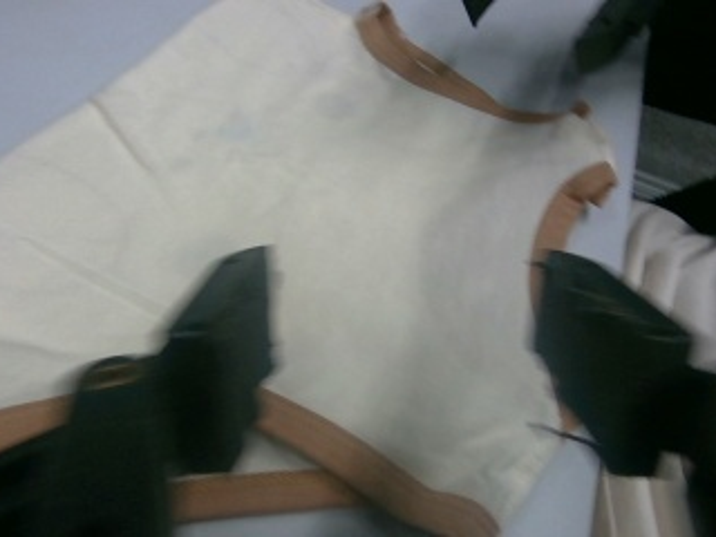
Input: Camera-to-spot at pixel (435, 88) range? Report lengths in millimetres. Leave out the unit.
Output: 269
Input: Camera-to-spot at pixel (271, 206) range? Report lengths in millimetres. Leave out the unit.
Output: 200
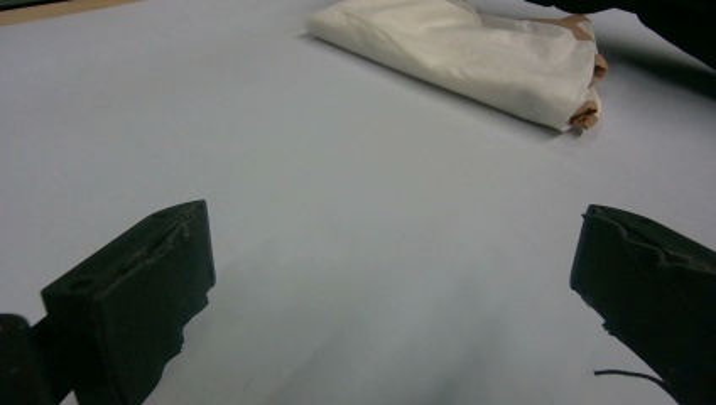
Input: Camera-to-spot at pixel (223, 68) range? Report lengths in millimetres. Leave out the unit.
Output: 266
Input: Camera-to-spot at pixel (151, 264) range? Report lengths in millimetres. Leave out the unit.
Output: 65
